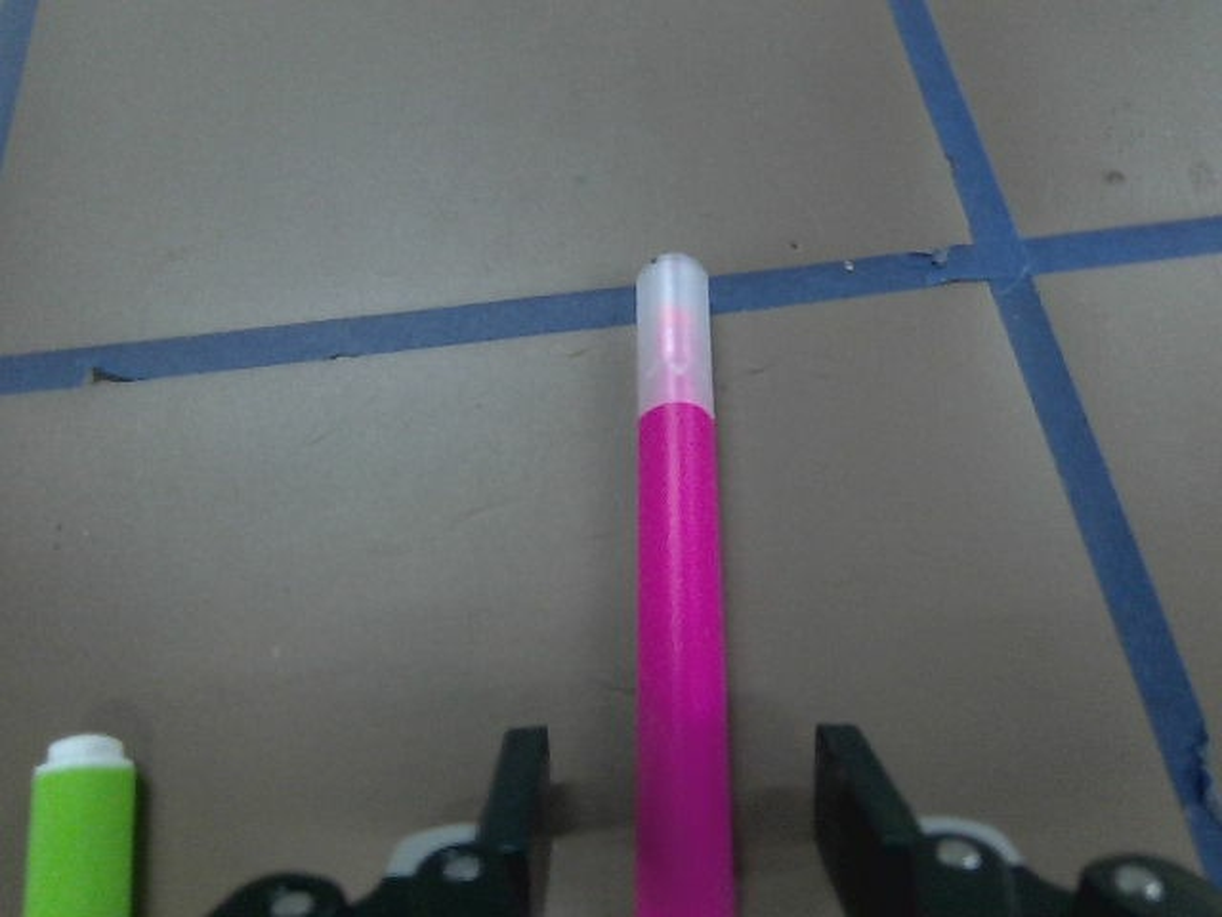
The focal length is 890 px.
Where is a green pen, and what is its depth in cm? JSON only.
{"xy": [83, 807], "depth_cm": 14.7}
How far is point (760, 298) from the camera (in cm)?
19.9
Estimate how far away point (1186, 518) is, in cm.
17.4
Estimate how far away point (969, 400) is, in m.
0.187
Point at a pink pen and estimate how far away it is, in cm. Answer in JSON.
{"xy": [684, 864], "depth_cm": 14.2}
